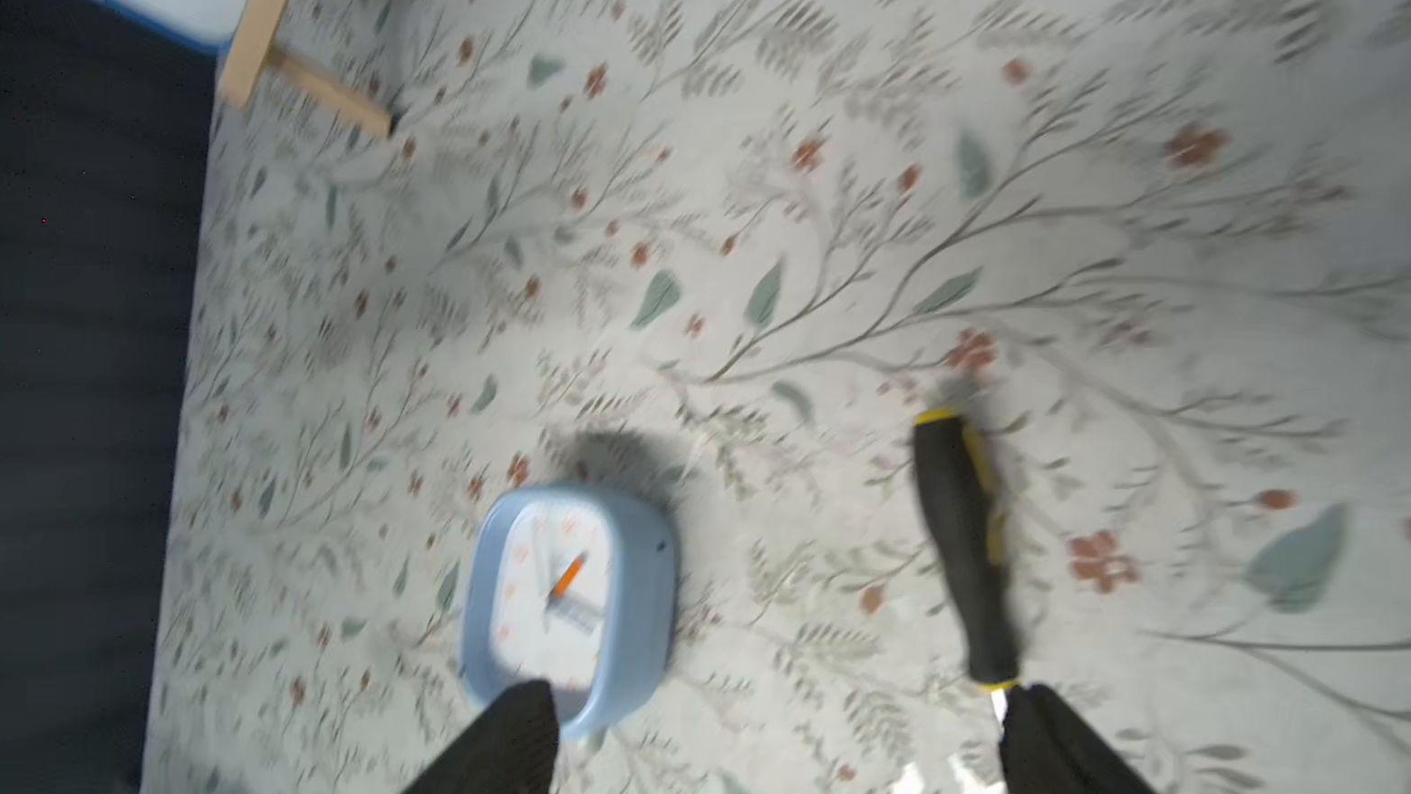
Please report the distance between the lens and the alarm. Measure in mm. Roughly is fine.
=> about 284 mm
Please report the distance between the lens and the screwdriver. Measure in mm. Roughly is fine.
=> about 197 mm
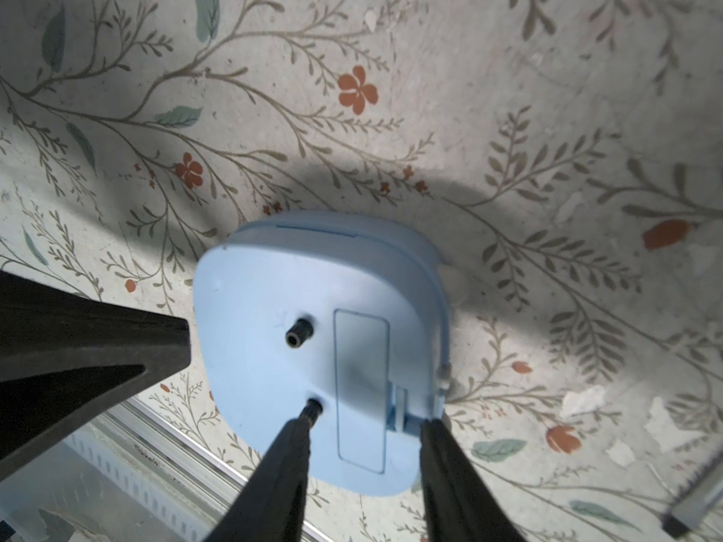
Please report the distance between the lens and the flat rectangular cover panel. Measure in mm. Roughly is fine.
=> about 108 mm
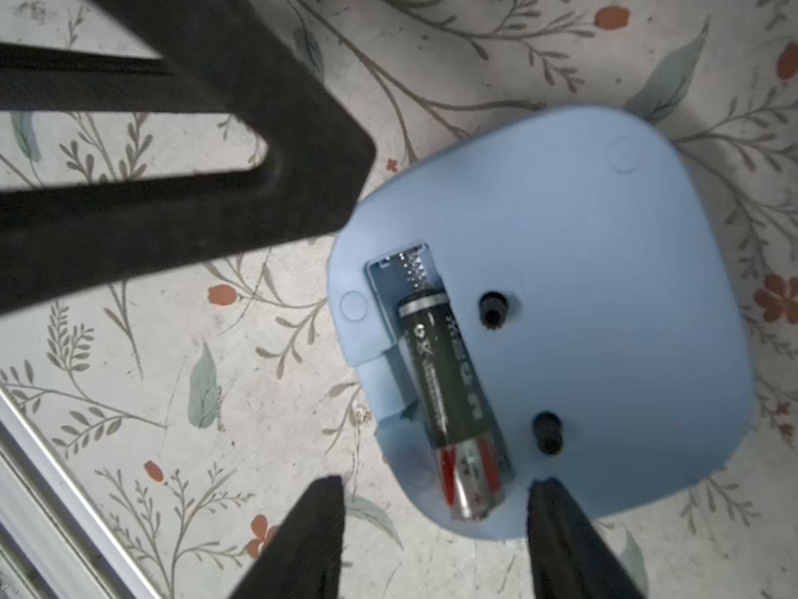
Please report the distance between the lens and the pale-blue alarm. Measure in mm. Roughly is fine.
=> about 99 mm
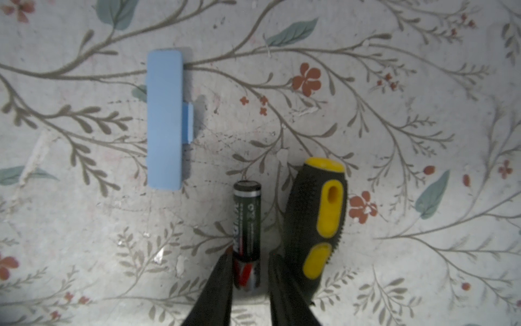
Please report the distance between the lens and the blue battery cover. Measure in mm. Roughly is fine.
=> about 83 mm
